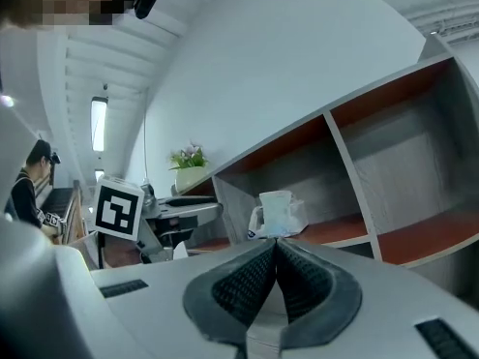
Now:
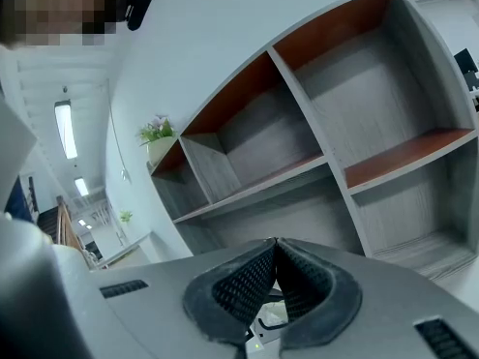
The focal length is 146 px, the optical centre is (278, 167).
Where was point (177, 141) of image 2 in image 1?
[210, 179]
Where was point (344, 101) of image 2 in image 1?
[386, 167]
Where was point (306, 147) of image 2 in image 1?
[340, 208]
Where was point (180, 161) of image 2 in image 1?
[208, 195]
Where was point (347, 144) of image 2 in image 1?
[384, 211]
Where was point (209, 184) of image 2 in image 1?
[234, 226]
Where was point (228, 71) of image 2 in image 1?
[270, 115]
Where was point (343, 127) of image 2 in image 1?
[382, 193]
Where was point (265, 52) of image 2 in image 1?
[321, 115]
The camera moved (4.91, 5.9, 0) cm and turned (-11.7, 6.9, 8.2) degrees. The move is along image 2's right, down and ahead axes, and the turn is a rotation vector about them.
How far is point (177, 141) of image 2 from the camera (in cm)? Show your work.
In image 1: (210, 179)
Lens distortion: too large to triangulate
Depth ≈ 36.3 cm
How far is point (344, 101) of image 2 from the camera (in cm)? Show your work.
In image 1: (386, 167)
Lens distortion: too large to triangulate
Depth ≈ 29.9 cm
